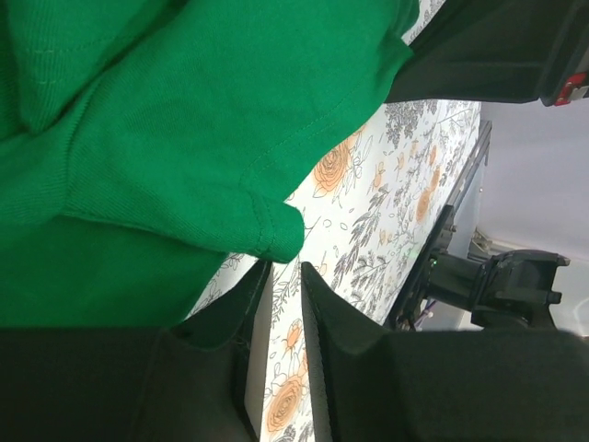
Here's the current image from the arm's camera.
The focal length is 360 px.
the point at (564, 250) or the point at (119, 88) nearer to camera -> the point at (119, 88)
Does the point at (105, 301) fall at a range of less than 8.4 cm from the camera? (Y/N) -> N
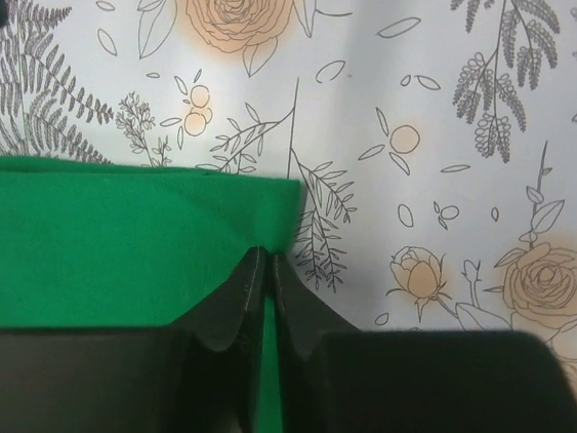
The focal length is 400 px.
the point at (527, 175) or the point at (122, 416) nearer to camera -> the point at (122, 416)
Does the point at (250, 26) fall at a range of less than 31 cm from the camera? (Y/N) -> Y
